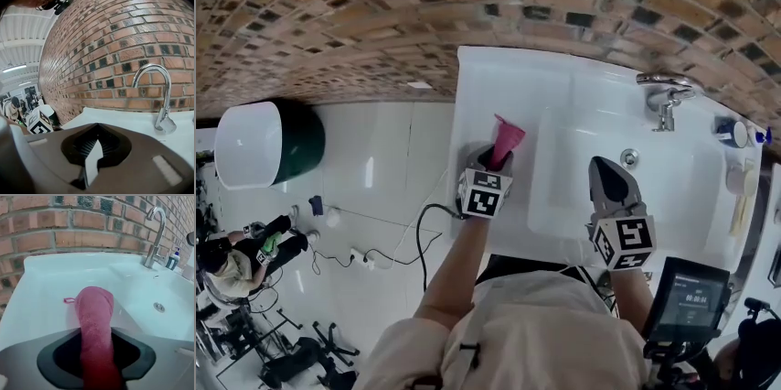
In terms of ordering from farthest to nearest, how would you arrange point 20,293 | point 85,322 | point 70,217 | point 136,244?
point 136,244, point 70,217, point 20,293, point 85,322

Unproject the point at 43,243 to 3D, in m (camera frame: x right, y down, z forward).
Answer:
(-0.161, -0.148, 0.194)

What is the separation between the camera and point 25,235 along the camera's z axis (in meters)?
0.155

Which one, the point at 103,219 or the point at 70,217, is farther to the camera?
the point at 103,219

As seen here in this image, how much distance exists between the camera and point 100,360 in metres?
0.074

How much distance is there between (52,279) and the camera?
21.0cm

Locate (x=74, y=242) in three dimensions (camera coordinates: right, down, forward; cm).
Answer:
(-7.3, -16.3, 23.4)

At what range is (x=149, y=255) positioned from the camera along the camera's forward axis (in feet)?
1.090

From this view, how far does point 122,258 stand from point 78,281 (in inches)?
8.70

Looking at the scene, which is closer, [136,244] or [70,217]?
[70,217]

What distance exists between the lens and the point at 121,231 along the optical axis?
267 mm

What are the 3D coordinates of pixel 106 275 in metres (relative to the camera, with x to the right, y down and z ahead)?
(0.031, -0.058, 0.269)

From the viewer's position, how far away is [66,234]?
0.681 feet

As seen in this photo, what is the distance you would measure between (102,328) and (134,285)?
244 mm

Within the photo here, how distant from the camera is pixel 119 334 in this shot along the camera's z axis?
0.089m

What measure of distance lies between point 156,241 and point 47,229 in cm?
42.8

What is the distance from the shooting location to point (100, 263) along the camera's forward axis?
0.293 meters

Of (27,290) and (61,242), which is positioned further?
(61,242)

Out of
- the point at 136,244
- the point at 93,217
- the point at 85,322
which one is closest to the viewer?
the point at 85,322

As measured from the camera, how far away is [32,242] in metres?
0.177

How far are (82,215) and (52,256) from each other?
15.6 cm

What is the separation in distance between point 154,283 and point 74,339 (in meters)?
0.413
